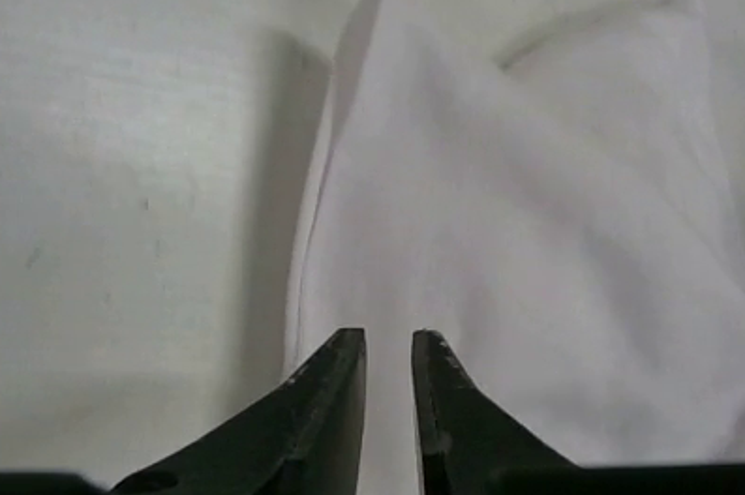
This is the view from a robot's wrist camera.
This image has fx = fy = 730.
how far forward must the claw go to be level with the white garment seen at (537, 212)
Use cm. Roughly 9 cm.
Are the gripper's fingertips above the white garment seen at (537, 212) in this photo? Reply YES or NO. NO.
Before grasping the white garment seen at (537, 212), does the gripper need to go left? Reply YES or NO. NO.
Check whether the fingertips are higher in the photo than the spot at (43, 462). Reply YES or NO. YES.
